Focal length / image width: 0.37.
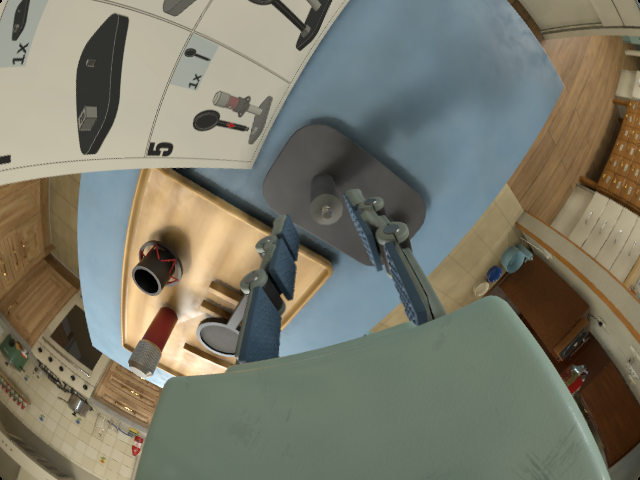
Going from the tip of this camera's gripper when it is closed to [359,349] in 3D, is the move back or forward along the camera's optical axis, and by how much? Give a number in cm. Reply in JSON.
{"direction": "back", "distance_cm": 12.5}

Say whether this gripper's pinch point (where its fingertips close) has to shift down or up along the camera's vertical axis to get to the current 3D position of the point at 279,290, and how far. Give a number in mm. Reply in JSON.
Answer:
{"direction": "down", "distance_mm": 38}

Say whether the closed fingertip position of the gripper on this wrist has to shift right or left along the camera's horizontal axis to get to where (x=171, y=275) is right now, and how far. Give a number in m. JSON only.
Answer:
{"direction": "left", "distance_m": 0.220}

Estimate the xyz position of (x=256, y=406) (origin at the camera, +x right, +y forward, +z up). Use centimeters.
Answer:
(-1.3, 3.9, -3.4)

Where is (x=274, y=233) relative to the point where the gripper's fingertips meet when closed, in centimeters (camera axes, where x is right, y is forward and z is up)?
(-3.2, -0.9, -0.4)

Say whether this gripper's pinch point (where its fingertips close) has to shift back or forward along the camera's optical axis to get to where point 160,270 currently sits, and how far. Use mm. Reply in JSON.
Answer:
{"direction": "forward", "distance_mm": 104}

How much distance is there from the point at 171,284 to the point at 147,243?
0.07 meters

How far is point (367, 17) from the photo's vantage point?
0.19m

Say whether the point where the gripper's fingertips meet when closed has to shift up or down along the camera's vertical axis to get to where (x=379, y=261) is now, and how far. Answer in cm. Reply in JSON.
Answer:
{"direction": "down", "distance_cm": 2.0}

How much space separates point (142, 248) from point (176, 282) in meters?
0.07

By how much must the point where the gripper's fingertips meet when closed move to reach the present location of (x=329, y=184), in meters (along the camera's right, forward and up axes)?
(0.007, 0.050, 0.043)

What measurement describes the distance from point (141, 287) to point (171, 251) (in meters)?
0.07

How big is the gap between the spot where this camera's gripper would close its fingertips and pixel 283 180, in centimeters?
11.9

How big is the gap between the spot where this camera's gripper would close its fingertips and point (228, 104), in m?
0.14

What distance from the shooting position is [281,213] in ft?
0.93

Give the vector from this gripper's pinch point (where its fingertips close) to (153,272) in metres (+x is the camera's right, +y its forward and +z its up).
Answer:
(-0.221, 0.091, -0.051)

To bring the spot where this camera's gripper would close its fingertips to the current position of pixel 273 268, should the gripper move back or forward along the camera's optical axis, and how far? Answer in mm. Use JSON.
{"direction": "back", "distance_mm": 48}

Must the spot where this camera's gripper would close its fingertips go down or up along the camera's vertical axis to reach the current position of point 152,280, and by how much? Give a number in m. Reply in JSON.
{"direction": "down", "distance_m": 0.070}

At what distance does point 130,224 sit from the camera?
279 millimetres

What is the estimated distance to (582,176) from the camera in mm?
1065
